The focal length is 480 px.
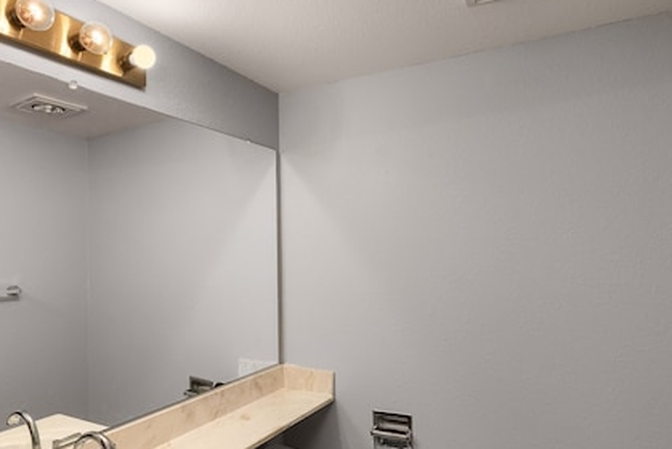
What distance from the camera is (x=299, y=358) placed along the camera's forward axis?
2.20 metres

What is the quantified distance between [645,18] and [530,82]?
0.38 m

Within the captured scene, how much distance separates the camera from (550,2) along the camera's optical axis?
1.64 meters

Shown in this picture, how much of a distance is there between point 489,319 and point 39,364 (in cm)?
155

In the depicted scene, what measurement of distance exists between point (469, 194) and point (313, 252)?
70cm

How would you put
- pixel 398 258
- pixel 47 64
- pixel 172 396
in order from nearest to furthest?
pixel 47 64, pixel 172 396, pixel 398 258

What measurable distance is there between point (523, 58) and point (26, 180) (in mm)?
1743

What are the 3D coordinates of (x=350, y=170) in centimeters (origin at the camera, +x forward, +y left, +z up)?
(214, -5, 23)

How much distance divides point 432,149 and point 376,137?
0.82 ft

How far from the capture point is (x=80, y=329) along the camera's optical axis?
140 centimetres

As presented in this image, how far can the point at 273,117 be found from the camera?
228cm

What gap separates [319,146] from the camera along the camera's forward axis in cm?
222

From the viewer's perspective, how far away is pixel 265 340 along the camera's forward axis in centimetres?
216

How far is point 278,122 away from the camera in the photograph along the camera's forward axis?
2313 mm

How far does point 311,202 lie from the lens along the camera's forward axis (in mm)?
2206

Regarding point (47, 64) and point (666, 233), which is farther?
point (666, 233)

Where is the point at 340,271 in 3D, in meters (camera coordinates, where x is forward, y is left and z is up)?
(2.13, -0.01, -0.21)

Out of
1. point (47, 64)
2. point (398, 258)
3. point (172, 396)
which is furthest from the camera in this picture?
point (398, 258)

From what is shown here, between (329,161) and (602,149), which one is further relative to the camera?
(329,161)

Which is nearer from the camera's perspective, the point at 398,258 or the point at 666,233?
the point at 666,233

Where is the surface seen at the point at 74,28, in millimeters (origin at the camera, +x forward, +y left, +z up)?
(1349, 752, 561)

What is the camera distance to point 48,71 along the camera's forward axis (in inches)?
50.9

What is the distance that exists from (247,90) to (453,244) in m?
1.09
